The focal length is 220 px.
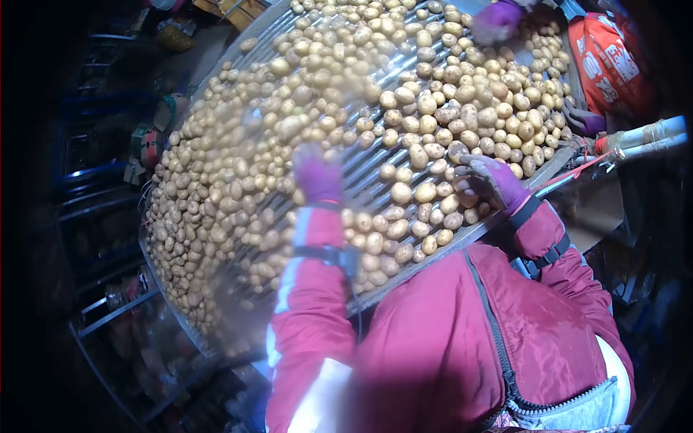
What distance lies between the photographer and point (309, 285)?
1.115ft

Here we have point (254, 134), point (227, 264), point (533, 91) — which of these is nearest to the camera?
point (533, 91)

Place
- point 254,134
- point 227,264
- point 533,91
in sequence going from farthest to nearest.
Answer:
1. point 227,264
2. point 254,134
3. point 533,91

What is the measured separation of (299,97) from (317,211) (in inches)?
12.58

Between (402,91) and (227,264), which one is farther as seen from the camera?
(227,264)

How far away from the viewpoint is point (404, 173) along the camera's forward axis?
0.490 metres

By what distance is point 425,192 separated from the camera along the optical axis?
0.474 m

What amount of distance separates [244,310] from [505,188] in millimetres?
890

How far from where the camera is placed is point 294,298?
1.057 ft

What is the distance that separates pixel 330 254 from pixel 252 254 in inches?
16.13

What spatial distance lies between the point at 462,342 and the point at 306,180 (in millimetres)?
414

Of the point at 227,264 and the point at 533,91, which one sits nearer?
the point at 533,91

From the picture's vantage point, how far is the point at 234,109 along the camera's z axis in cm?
54.7

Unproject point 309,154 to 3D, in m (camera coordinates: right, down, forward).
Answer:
(-0.108, -0.146, 0.458)

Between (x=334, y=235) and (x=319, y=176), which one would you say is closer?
(x=334, y=235)

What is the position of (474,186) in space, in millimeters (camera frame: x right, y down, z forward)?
(281, -86, 481)

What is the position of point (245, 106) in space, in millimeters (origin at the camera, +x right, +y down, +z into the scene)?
(-347, -355, 546)

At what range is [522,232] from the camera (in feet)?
0.976

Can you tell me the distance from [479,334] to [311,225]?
0.309 meters

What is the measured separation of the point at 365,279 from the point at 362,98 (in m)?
0.464

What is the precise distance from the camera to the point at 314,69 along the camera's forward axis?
46.1 cm

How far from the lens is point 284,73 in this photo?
20.12 inches

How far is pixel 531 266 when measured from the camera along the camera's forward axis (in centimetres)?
29.2
